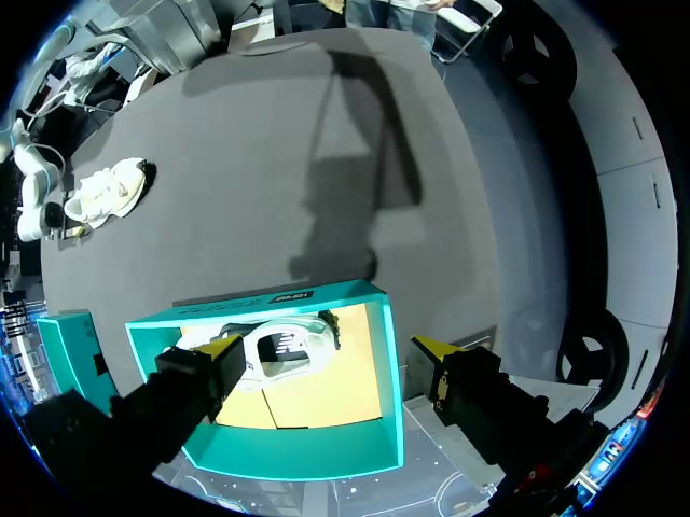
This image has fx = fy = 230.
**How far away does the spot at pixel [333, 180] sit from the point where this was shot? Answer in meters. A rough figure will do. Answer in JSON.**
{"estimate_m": 0.37}

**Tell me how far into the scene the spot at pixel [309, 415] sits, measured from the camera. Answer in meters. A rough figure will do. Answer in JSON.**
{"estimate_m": 0.36}

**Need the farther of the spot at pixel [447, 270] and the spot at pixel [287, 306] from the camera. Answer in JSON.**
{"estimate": "spot at pixel [447, 270]"}

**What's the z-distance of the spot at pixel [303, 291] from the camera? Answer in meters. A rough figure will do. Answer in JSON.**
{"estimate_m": 0.33}

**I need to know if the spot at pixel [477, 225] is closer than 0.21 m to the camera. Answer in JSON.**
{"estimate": false}

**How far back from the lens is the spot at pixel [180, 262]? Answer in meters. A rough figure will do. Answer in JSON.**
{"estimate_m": 0.36}

